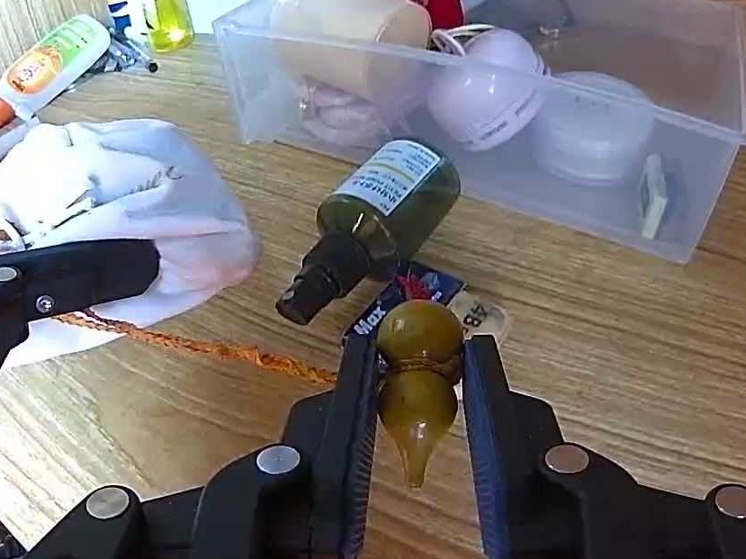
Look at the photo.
Question: From the camera's view, which side of the white drawstring pouch should I push, left or right, to slide it toward the green bottle at (390,205)?
a: right b: left
Answer: b

Question: If the white drawstring pouch and the green bottle at (390,205) were slid sideways until both sat on one line of sight from the camera, which would be hidden behind the other, the green bottle at (390,205) or the white drawstring pouch?
a: the white drawstring pouch b: the green bottle
Answer: b

Question: To lose sight of the white drawstring pouch as quickly as possible by panning, which way should the camera go, left or right?
a: right b: left
Answer: a

Question: A rope from the camera is just long enough to reach the white drawstring pouch. Would it reach the green bottle at (390,205) too?
a: no b: yes
Answer: a

